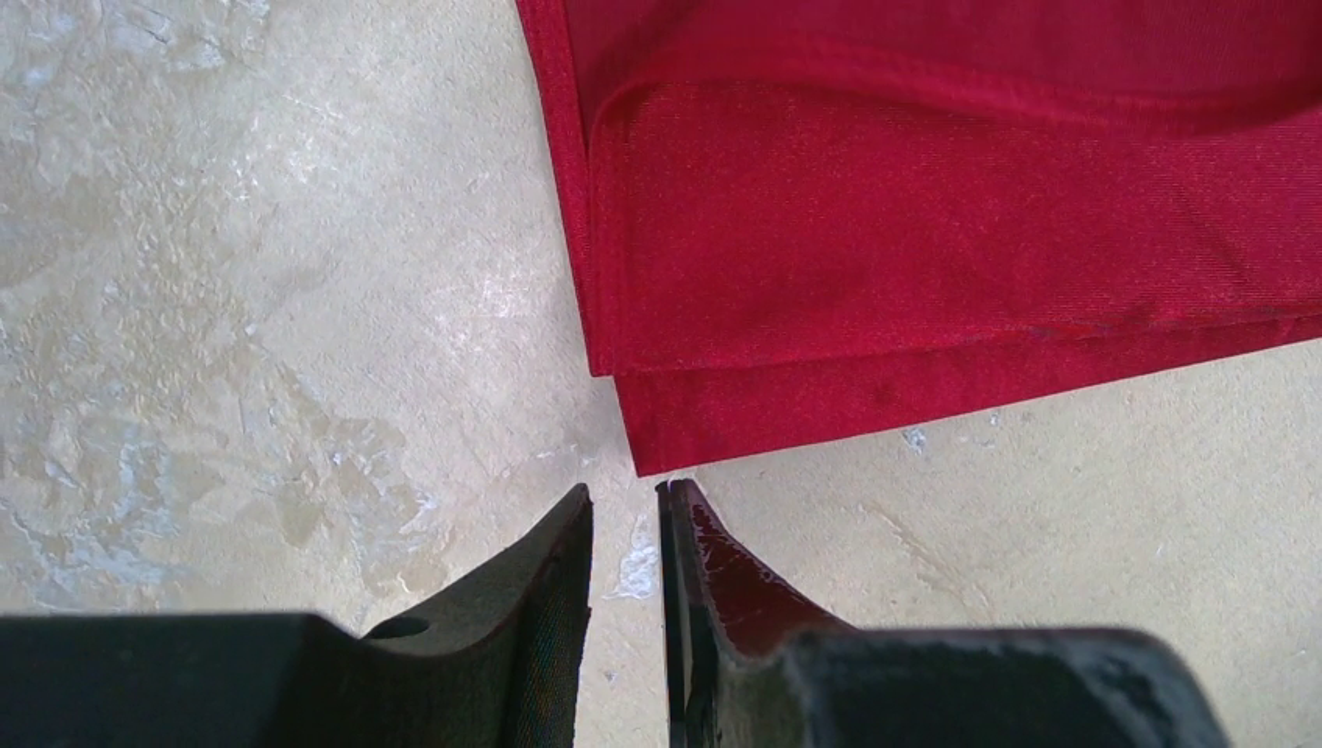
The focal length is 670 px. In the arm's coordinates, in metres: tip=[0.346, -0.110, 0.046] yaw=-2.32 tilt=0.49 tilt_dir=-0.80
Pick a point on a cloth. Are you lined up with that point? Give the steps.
Cloth: at (934, 209)
Where the gripper would land: (638, 438)
Offset right in the picture: about 0.070 m
Offset up in the picture: about 0.058 m
Picture right, in the arm's axes = (cos(yaw), sin(yaw)) = (cos(-2.32), sin(-2.32)) = (-0.681, -0.732)
Picture up, in the arm's axes = (-sin(yaw), cos(yaw)) = (0.732, -0.681)
Move = offset right * picture right + offset up * picture up = 0.070 * (-0.681, -0.732) + 0.058 * (0.732, -0.681) = (-0.005, -0.091) m
New position = tip + move = (0.346, -0.110) + (-0.005, -0.091) = (0.341, -0.201) m
Length of the move = sqrt((-0.005)^2 + (-0.091)^2) = 0.091 m
Lined up (within 0.02 m)? 0.091 >= 0.02, so no
